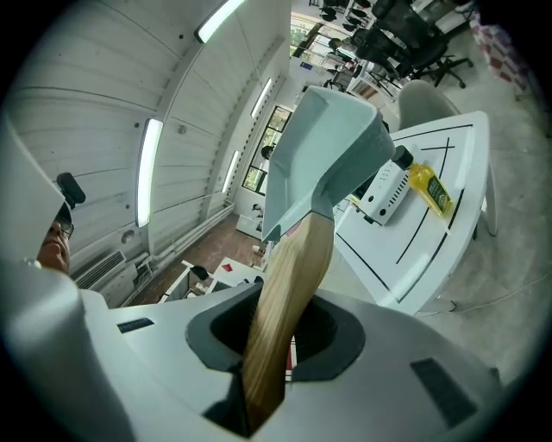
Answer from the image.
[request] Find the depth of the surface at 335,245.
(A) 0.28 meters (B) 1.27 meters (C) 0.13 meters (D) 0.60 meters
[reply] D
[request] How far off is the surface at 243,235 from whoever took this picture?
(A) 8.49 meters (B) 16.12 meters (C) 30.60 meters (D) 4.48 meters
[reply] D
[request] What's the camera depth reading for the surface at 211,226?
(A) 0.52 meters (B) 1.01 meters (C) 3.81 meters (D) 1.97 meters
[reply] C
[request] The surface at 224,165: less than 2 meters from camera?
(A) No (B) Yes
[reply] A
